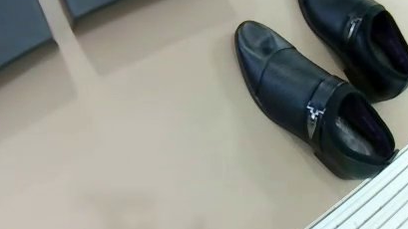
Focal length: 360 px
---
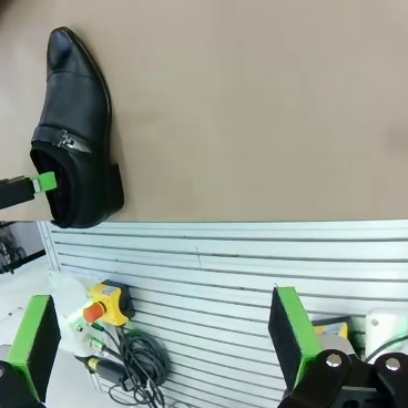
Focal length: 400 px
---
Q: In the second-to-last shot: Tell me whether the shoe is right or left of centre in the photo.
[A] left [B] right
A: B
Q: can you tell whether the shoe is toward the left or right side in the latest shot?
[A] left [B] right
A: A
